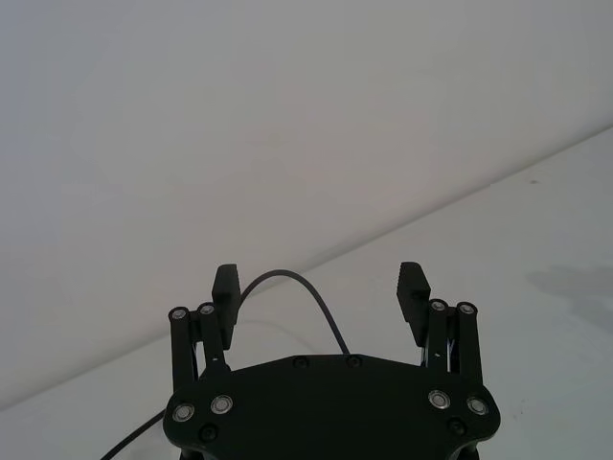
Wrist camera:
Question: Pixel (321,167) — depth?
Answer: 380 mm

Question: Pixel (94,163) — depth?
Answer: 269 mm

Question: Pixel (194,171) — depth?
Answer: 308 mm

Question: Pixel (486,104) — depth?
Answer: 471 mm

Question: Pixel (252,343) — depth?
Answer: 343 mm

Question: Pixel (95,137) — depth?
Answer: 261 mm

